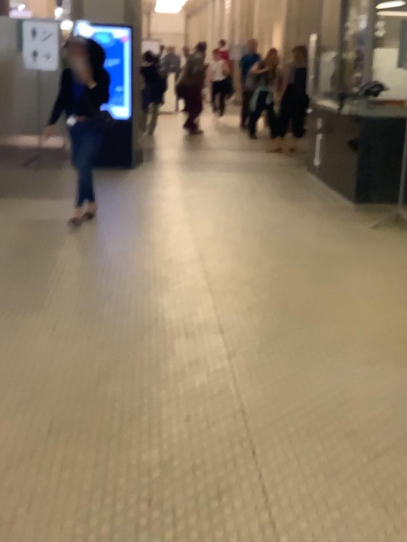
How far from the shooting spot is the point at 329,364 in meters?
3.72

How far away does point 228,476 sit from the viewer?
107 inches

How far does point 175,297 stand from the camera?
4536 mm

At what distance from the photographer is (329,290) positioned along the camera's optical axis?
15.7 feet

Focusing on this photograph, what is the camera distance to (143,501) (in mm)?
2550

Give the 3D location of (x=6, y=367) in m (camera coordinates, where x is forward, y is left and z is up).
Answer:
(3.56, 0.92, -0.45)

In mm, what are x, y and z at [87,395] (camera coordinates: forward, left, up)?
(3297, 501, -542)

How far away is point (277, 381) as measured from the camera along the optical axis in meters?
3.50

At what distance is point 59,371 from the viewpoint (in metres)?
3.53

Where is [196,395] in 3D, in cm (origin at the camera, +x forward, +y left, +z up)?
(333, 3, -55)

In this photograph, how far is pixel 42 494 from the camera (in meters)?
2.57

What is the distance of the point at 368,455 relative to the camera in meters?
2.87
